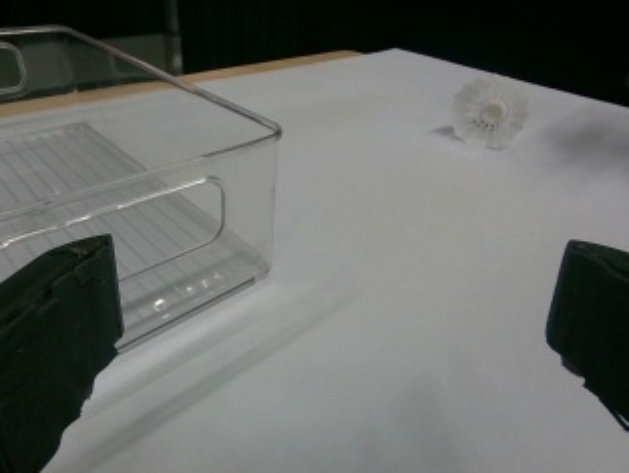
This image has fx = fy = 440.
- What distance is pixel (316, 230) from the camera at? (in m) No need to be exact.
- Approximately 0.27 m.
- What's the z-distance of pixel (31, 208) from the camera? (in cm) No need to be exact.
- About 12 cm from the camera.
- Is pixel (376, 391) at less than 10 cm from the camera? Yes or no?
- No
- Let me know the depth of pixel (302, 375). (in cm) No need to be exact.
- Estimated at 18 cm.
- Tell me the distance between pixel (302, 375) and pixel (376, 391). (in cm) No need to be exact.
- approx 3 cm
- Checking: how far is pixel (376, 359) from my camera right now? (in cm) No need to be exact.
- About 19 cm from the camera.
